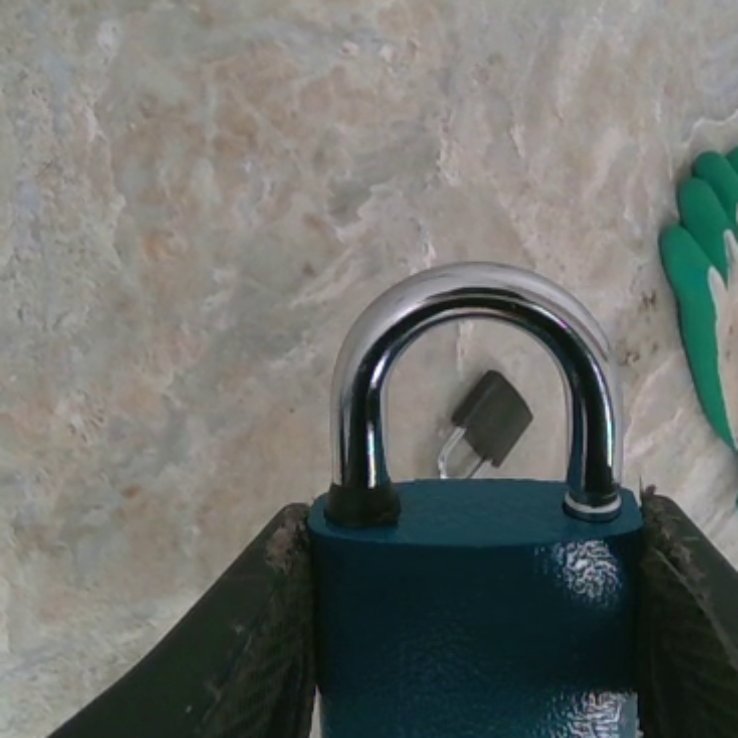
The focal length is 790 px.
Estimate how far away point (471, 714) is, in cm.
8.5
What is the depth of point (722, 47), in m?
0.441
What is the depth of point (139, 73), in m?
0.245
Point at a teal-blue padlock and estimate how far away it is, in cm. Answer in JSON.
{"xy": [477, 600], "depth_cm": 8.2}
